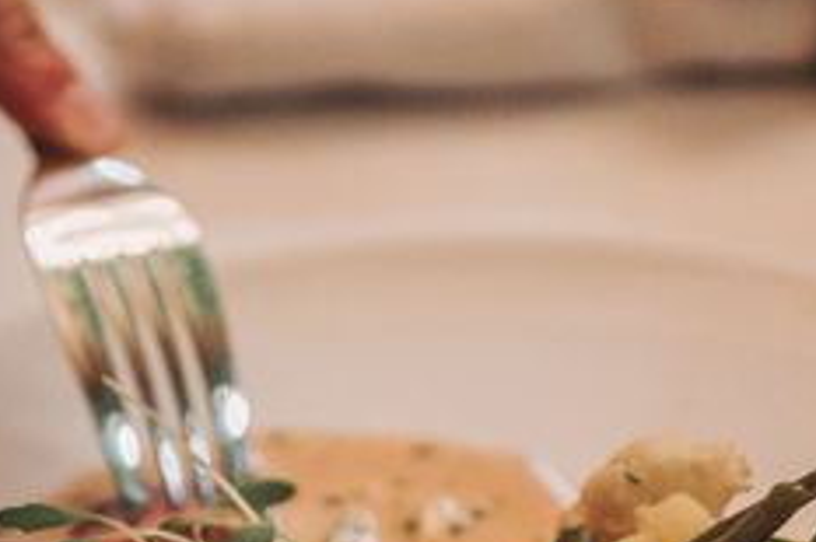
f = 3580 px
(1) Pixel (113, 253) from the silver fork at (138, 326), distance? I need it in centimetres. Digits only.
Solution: 1.5
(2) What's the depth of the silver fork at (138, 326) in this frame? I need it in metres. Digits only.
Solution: 0.535
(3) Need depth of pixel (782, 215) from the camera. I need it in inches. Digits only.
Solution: 23.7
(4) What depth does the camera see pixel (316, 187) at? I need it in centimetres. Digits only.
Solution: 62.4
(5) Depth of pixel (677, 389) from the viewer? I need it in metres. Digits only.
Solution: 0.541
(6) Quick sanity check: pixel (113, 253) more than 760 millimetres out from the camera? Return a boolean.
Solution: False
